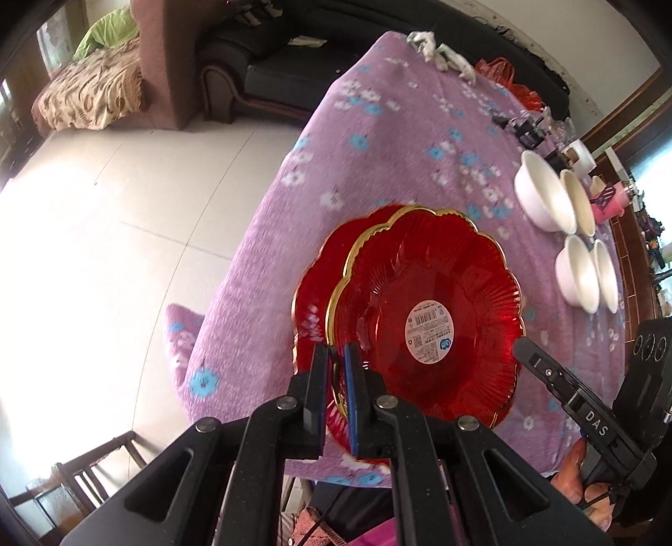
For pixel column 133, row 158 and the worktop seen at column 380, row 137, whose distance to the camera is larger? Of the pair pixel column 133, row 158 and the worktop seen at column 380, row 137, the one farther out is pixel column 133, row 158.
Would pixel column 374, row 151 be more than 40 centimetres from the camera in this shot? Nope.
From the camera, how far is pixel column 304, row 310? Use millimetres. Looking through the camera, pixel column 304, row 310 is about 153 millimetres away.
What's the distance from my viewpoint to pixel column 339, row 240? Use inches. Seen from the camera, pixel column 339, row 240 lies at a depth of 6.9 inches.
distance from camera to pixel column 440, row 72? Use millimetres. From where the picture was taken, pixel column 440, row 72 is about 425 millimetres away.
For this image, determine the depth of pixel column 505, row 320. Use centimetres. In this image, the depth of pixel column 505, row 320 is roughly 16.9 centimetres.
